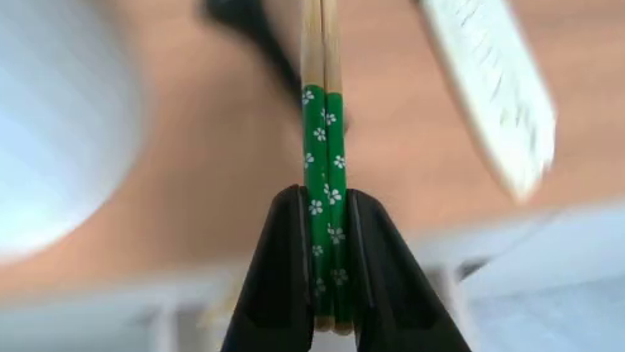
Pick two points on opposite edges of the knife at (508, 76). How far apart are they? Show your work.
Physical size ≈ 4.9 cm
Endpoints: (459, 99), (535, 65)
Apparent size = sqrt((535 - 459)^2 + (99 - 65)^2) = 83 px
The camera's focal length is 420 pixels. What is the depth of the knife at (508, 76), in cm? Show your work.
Depth = focal length * physical size / apparent size = 420 * 4.9 / 83 = 24.8 cm
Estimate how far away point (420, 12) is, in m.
0.274
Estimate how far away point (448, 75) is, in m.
0.251
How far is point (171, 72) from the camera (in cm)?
28.1
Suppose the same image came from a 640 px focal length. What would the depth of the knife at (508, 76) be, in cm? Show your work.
Depth = focal length * physical size / apparent size = 640 * 4.9 / 83 = 37.8 cm
